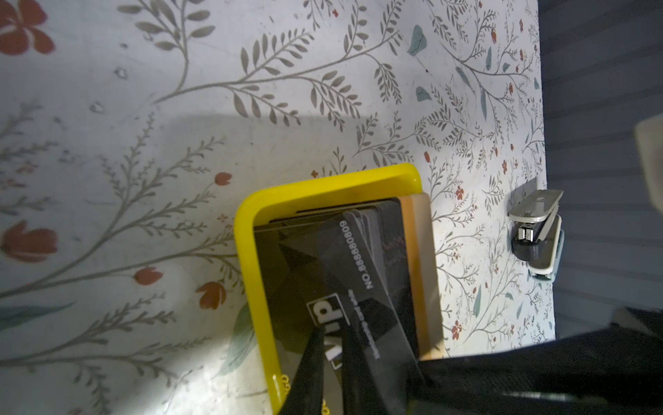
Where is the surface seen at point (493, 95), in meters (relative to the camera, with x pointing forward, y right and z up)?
(0.282, 0.198, 0.127)

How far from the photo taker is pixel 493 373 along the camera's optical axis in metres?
0.078

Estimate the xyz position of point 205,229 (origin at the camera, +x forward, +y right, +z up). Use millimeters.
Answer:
(98, -53, -8)

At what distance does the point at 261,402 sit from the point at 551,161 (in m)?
0.608

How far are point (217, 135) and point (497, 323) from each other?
0.359 m

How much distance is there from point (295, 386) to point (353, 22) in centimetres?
17.9

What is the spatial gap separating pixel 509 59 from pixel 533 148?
0.148 meters

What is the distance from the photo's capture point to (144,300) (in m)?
0.086

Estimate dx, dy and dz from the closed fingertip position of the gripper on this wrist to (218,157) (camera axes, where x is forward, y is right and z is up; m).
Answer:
(0.005, -0.049, 0.071)

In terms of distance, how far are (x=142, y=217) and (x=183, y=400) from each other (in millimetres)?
70

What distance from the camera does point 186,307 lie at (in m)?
0.094

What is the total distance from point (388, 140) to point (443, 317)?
15.9 centimetres

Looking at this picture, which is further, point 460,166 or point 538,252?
point 538,252

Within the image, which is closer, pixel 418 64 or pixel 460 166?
pixel 418 64

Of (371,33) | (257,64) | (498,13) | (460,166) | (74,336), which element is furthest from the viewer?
(498,13)

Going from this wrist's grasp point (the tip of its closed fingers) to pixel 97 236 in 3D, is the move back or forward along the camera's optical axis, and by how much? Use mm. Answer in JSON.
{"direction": "back", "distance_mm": 17}

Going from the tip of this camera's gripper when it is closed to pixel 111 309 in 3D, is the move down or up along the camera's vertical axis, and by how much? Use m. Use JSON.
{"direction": "up", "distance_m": 0.018}

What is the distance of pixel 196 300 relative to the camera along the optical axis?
96 mm

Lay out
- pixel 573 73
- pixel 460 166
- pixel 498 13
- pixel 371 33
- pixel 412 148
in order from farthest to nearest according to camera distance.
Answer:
pixel 573 73
pixel 498 13
pixel 460 166
pixel 412 148
pixel 371 33

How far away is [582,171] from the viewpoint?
428mm

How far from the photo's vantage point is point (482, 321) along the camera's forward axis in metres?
0.262

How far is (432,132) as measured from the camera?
0.202m

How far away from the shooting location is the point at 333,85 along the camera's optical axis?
138 mm

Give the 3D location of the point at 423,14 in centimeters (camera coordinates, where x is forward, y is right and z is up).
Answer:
(19.4, 7.8, 15.1)

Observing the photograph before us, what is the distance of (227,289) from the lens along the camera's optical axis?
0.338 feet

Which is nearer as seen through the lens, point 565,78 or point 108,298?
point 108,298

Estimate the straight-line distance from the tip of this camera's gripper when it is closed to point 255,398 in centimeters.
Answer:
5.2
